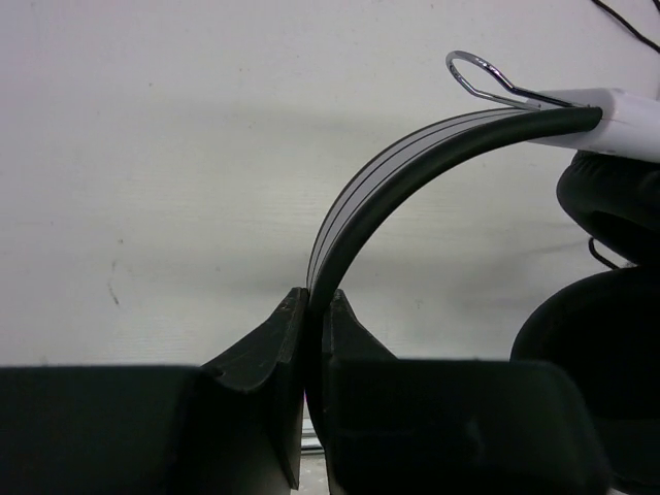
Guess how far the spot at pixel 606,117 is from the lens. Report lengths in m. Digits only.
0.120
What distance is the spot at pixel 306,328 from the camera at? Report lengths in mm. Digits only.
123
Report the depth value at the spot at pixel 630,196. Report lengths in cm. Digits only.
13.9
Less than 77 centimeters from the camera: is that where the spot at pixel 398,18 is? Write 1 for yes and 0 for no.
1
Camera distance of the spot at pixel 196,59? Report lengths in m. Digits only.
0.393
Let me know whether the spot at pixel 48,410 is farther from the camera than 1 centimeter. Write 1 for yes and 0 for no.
1
